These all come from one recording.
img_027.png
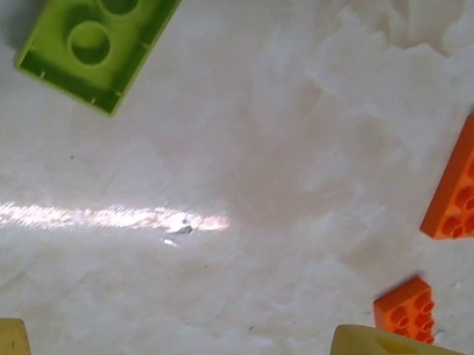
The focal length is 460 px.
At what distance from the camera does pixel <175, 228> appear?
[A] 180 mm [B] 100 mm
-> A
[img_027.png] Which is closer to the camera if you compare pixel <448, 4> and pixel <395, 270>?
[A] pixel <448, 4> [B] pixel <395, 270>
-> A
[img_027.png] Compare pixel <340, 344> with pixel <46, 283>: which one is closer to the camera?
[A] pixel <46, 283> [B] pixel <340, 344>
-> B
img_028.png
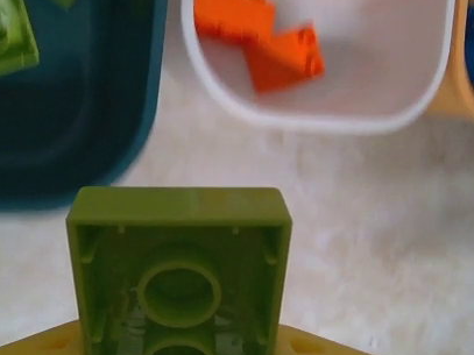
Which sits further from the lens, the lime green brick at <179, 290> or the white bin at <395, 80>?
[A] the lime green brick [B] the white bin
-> B
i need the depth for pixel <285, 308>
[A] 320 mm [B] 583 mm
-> A
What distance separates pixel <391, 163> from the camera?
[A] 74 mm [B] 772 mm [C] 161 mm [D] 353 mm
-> D
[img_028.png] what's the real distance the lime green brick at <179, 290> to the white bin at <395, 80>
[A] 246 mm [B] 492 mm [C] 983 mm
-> A
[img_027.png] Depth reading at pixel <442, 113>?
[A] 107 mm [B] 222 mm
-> B
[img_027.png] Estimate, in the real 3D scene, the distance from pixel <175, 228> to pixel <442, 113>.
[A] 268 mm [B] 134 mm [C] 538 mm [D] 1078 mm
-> B
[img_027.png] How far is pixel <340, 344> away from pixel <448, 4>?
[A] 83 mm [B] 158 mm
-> B
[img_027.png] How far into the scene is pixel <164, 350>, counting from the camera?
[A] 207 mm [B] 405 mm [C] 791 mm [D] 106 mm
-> A
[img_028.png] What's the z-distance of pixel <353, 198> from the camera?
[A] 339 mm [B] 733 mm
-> A
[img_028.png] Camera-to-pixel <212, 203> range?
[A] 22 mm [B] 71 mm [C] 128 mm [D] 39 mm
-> B
